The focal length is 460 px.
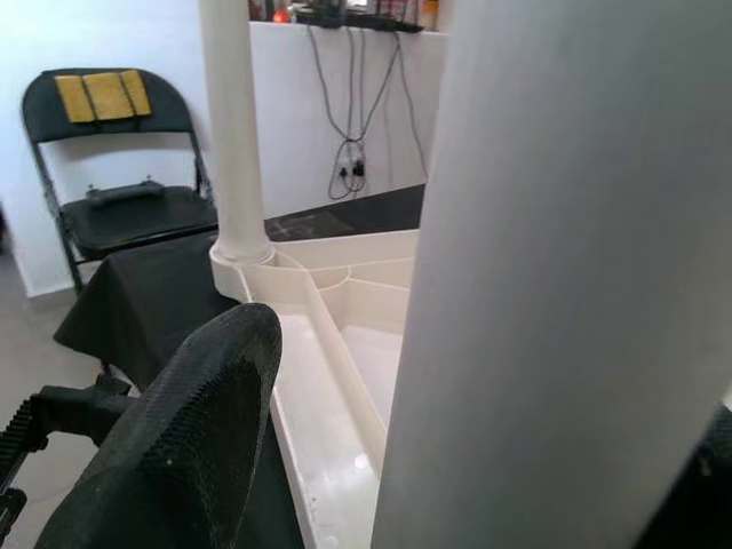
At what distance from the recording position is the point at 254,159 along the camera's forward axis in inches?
13.81

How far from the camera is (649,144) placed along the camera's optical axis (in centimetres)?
4.5

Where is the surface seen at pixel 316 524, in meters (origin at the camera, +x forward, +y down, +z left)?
(0.214, 0.116, 0.024)

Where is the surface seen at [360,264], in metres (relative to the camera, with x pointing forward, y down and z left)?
(0.406, -0.006, 0.006)

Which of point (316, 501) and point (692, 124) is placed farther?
point (316, 501)

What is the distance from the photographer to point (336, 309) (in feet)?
1.22

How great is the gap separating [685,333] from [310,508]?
206mm

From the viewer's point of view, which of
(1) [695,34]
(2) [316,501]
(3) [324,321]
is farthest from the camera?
(3) [324,321]

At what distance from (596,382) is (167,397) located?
0.06 meters

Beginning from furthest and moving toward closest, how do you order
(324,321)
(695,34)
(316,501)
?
(324,321), (316,501), (695,34)

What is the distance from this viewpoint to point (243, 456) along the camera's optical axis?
2.96 inches

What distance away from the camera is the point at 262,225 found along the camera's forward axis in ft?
1.23

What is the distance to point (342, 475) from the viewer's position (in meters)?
0.24

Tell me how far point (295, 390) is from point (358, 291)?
121mm

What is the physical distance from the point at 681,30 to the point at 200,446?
72mm

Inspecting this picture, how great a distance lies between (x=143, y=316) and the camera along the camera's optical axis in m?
0.40

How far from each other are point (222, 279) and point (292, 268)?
59 millimetres

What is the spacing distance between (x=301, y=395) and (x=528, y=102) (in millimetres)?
258

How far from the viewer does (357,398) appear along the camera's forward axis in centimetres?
28.0

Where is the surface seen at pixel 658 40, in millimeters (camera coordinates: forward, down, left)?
(44, -22, -28)

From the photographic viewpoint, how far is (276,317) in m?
0.10

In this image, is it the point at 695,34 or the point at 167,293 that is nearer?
the point at 695,34
